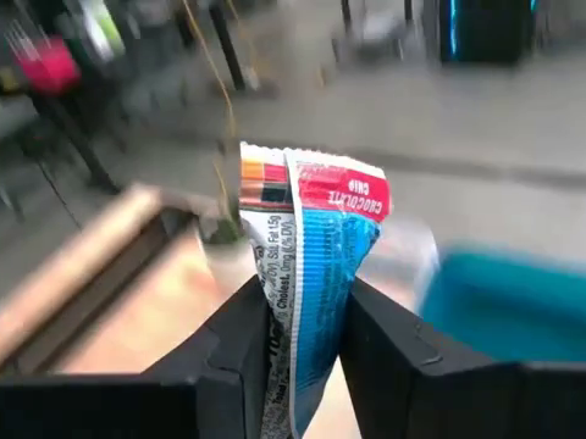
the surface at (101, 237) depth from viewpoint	0.60 meters
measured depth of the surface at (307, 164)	0.09 meters
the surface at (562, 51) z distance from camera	2.43 meters
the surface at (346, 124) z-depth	2.43 meters
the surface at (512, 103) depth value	2.17 meters
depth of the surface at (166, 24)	2.23 meters
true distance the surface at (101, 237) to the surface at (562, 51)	2.81 meters
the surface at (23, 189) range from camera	2.79 meters
